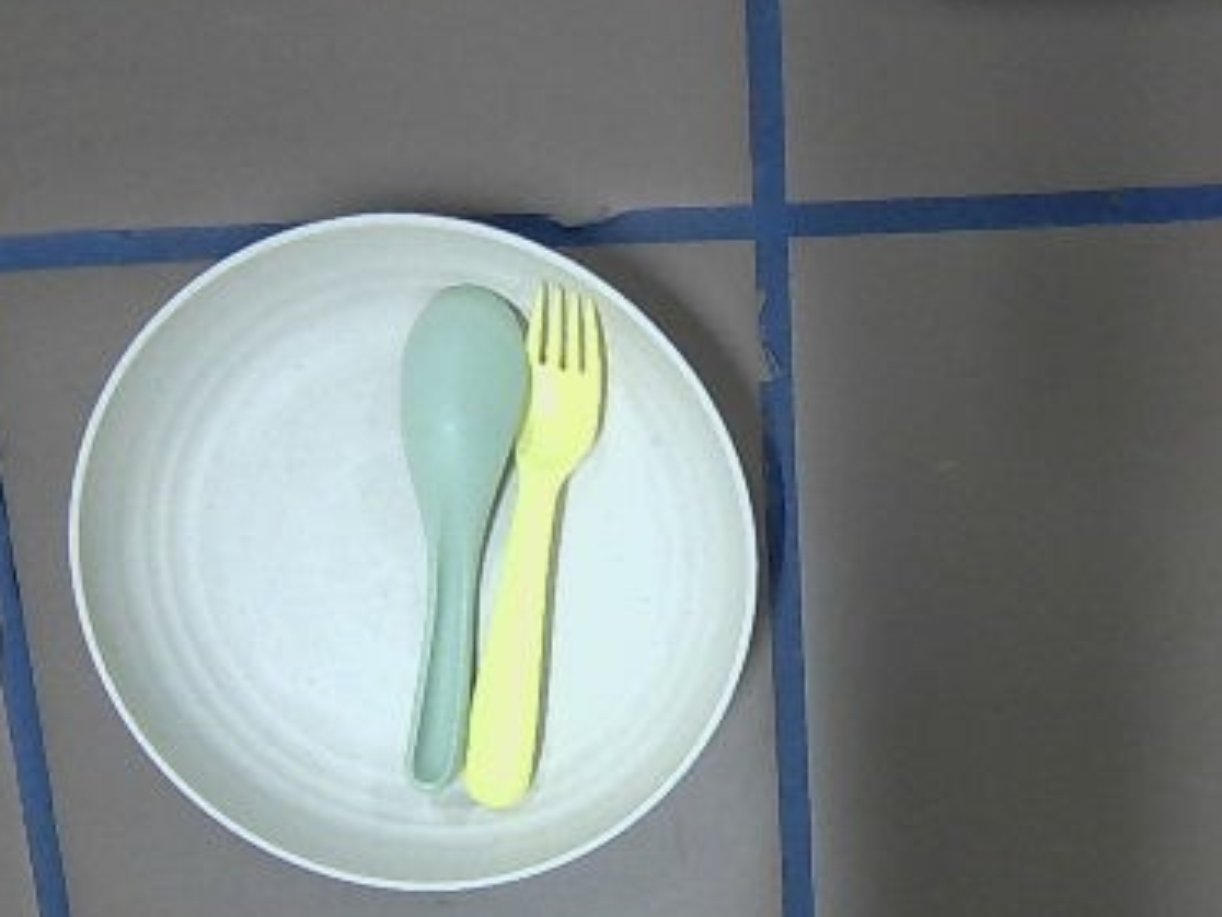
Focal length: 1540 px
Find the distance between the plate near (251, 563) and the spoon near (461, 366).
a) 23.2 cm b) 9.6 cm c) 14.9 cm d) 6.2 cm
b
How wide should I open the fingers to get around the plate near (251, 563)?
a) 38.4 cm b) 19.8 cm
b
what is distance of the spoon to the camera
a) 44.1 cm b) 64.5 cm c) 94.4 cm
a
